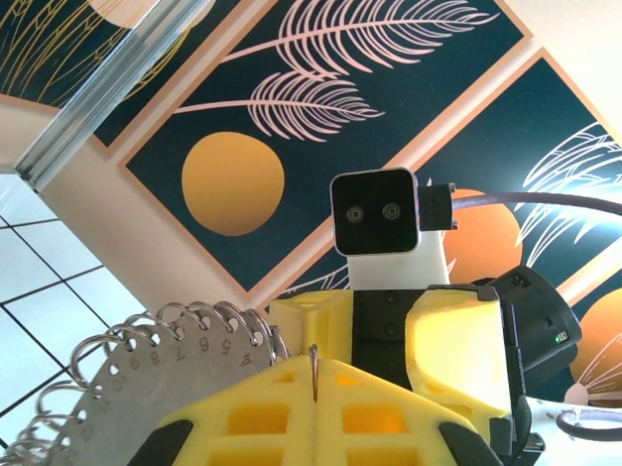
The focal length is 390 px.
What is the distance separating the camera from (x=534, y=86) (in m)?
0.62

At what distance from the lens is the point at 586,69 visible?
1.991ft

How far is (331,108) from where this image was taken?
643mm

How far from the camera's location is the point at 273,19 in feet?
2.06

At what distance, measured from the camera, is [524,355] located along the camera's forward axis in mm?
224

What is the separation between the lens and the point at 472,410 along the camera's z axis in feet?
0.35

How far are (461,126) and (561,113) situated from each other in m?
0.15

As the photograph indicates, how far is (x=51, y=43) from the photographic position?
511mm

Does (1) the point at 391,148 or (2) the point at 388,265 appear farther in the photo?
(1) the point at 391,148

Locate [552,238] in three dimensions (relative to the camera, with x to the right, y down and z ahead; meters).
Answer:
(0.400, 0.009, 0.651)

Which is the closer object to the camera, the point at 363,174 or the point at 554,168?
the point at 363,174

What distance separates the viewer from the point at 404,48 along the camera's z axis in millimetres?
621

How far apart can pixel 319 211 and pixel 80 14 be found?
43.7cm

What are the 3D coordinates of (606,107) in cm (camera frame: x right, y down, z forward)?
(46.2, -19.6, 61.4)

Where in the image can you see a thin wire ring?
(313,360)

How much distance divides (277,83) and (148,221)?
12.86 inches

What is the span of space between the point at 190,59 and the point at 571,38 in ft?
1.97
